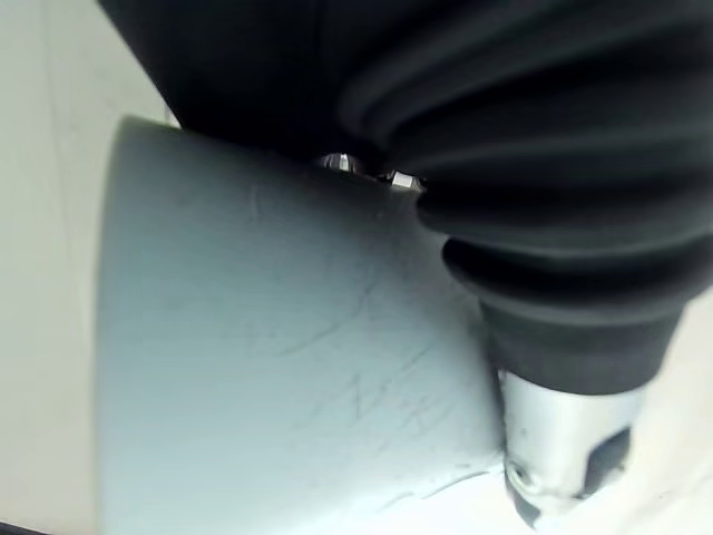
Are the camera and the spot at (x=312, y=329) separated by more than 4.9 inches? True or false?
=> false
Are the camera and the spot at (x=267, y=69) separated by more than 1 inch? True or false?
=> true
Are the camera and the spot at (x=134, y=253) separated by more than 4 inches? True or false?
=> false
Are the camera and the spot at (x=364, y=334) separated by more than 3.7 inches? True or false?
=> false
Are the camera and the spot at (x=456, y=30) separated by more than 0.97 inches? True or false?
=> true
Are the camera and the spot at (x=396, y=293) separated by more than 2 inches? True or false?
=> true
